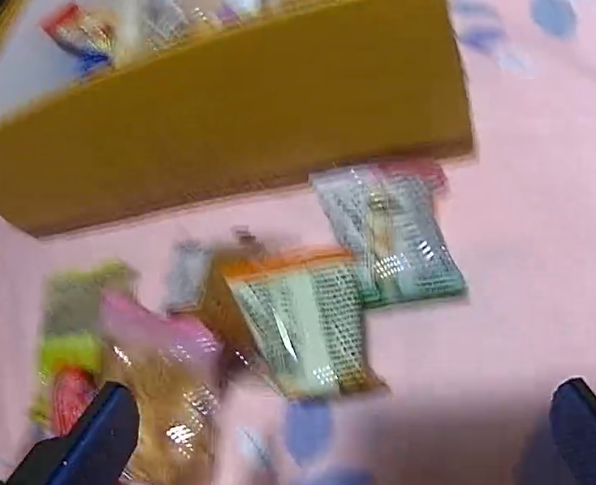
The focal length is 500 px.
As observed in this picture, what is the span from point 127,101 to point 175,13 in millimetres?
153

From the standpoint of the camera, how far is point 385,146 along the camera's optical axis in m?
0.244

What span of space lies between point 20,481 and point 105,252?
0.269m

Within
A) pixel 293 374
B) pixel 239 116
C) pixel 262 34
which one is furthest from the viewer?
pixel 239 116

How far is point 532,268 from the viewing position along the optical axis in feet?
0.699

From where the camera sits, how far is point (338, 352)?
0.665 ft

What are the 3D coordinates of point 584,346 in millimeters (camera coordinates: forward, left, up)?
(189, -123, -46)

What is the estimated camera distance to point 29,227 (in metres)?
0.340

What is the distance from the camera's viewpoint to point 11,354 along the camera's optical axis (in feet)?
1.064

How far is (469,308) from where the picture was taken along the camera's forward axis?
218mm

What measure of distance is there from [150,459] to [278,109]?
0.173 meters

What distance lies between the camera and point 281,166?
10.35 inches

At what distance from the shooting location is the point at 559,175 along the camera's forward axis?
225 mm

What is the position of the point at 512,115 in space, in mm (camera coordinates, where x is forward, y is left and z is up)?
(249, -116, 70)

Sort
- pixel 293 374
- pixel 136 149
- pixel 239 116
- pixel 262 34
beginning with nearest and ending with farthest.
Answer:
pixel 262 34
pixel 293 374
pixel 239 116
pixel 136 149

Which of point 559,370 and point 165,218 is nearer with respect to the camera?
point 559,370

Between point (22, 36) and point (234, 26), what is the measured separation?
0.286 metres

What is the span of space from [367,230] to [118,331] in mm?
132

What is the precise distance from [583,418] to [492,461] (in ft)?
0.388

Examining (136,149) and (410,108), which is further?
(136,149)

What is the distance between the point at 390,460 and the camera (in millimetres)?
203

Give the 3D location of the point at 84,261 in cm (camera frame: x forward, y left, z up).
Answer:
(32.8, 15.0, -1.3)

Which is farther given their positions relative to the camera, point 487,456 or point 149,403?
point 149,403
